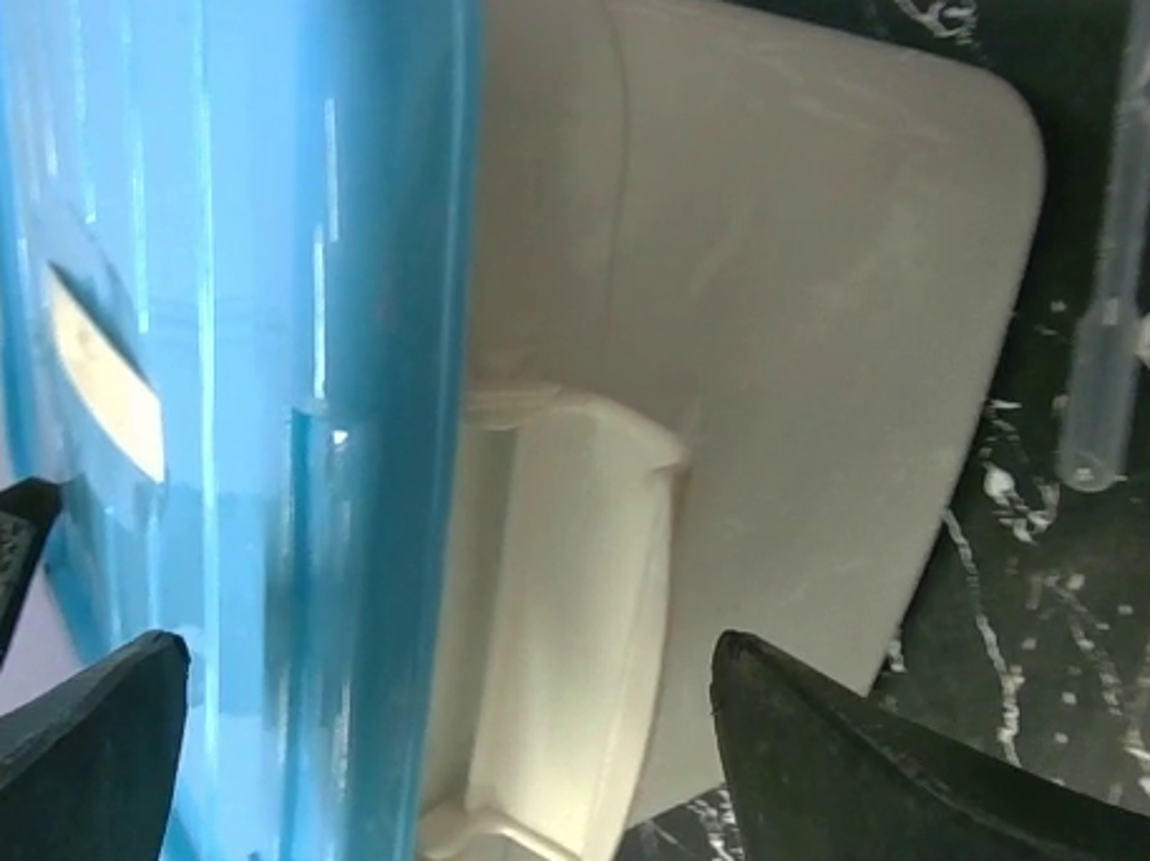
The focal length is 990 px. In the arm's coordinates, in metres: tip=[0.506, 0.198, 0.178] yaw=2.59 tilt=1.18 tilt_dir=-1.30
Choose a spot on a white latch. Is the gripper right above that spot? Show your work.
White latch: pixel (559, 623)
Where the gripper would land: (453, 660)
Error right in the image: about 0.005 m
Error up in the image: about 0.004 m
Image right, in the arm's axes = (cos(yaw), sin(yaw)) = (cos(2.59), sin(2.59)) = (-0.852, 0.524)
Image up, in the arm's axes = (-sin(yaw), cos(yaw)) = (-0.524, -0.852)
Move = error right * image right + error up * image up = 0.005 * (-0.852, 0.524) + 0.004 * (-0.524, -0.852) = (-0.006, -0.001) m
Target = tip + move = (0.506, 0.198) + (-0.006, -0.001) = (0.500, 0.197) m
Length of the move = sqrt((-0.006)^2 + (-0.001)^2) = 0.006 m
Lined up (within 0.02 m)? 0.006 < 0.02, so yes
